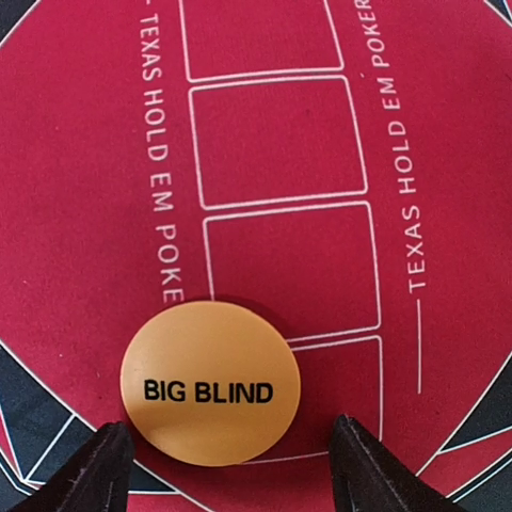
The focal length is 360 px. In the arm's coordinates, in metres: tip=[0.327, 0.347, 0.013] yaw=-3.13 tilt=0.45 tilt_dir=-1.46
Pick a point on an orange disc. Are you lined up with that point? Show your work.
Orange disc: at (211, 378)
Spot straight below the gripper: (228, 439)
Error right in the image ≈ -0.004 m
Error up in the image ≈ 0.021 m
Image right, in the arm's axes = (cos(yaw), sin(yaw)) = (cos(-3.13), sin(-3.13)) = (-1.000, -0.012)
Image up, in the arm's axes = (-sin(yaw), cos(yaw)) = (0.012, -1.000)
Move = error right * image right + error up * image up = -0.004 * (-1.000, -0.012) + 0.021 * (0.012, -1.000) = (0.004, -0.021) m
Target = tip + move = (0.327, 0.347) + (0.004, -0.021) = (0.331, 0.326) m
Distance to move = sqrt(0.004^2 + (-0.021)^2) = 0.021 m
Lined up (within 0.02 m)? 0.021 >= 0.02, so no
